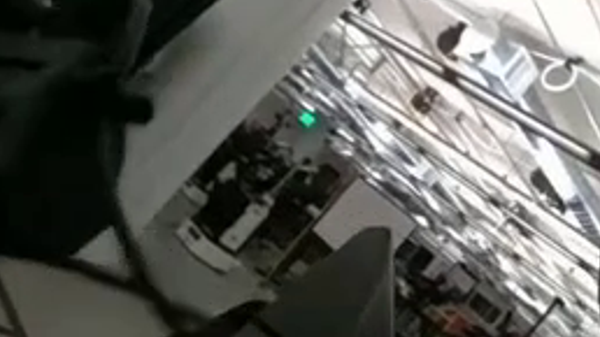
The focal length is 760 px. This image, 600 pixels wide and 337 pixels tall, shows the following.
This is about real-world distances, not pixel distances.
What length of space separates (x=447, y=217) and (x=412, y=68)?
1123mm

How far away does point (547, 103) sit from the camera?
5104 millimetres

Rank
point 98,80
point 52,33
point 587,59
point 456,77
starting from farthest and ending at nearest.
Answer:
point 456,77, point 587,59, point 52,33, point 98,80

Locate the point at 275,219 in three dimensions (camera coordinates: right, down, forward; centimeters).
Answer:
(-14.5, 35.7, 545.1)

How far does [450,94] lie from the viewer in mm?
5437

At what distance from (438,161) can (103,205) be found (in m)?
5.231

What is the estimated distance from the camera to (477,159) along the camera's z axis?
537.9cm

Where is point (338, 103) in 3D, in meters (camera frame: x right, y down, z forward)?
(0.298, -0.477, 5.546)

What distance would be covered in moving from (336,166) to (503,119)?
1.259 m

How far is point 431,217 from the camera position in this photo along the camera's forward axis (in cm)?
546.3

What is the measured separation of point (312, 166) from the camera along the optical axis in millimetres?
5451

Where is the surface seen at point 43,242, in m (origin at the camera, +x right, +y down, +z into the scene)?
(-0.086, 0.025, 0.280)

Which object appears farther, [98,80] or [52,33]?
[52,33]

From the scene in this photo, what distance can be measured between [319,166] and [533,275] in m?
1.735

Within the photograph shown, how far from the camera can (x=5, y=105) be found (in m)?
0.272

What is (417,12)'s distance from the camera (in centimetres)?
539.6

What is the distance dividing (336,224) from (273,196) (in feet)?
1.592

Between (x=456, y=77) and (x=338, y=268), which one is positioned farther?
(x=456, y=77)

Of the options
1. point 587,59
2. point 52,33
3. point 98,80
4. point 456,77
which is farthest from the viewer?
point 456,77

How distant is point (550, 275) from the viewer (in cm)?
526.2

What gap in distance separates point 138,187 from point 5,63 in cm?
425.4

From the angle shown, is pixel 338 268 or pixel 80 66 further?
pixel 80 66

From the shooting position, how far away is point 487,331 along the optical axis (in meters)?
5.010
